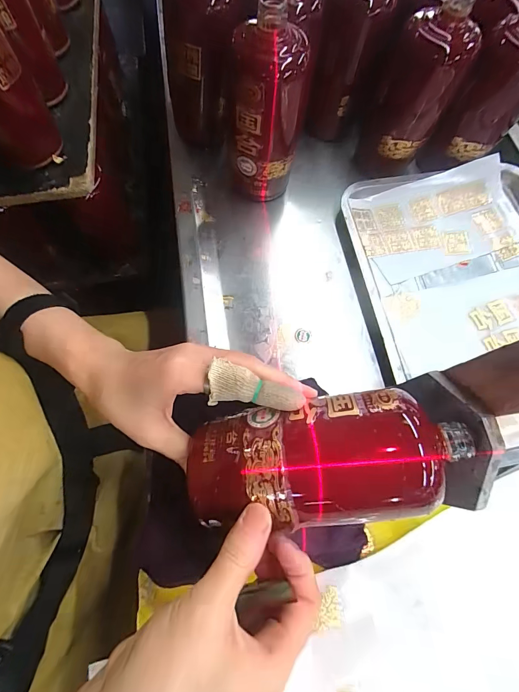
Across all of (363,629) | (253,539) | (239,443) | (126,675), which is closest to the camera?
(126,675)

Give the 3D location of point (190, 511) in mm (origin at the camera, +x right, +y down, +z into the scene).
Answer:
(-50, 118, 251)

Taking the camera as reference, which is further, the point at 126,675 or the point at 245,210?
the point at 245,210

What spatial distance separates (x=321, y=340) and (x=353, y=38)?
1.185 ft

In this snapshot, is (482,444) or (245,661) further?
(482,444)

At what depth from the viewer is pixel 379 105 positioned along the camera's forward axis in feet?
1.294

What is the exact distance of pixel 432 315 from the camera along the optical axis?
385mm

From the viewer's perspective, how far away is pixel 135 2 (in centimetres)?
82.1

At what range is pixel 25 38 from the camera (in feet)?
1.143

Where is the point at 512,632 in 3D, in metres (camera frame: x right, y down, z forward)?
(0.214, 0.240, 0.302)

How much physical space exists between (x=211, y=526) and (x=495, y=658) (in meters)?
0.268

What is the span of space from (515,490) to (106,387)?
0.378m

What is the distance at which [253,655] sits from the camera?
18.4 cm

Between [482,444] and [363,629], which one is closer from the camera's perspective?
[482,444]

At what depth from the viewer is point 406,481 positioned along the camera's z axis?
21.9 cm

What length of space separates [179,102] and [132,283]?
296 mm

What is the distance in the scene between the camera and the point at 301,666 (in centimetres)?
27.5

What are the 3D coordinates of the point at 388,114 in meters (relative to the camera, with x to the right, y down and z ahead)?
(0.166, -0.300, 0.404)

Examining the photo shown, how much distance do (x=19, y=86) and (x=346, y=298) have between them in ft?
1.394

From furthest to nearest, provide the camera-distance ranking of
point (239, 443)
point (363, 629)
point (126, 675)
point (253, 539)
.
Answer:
point (363, 629), point (239, 443), point (253, 539), point (126, 675)

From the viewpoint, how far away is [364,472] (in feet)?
0.730

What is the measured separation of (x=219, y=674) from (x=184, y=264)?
340 millimetres

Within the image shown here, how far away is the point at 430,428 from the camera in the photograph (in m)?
0.230
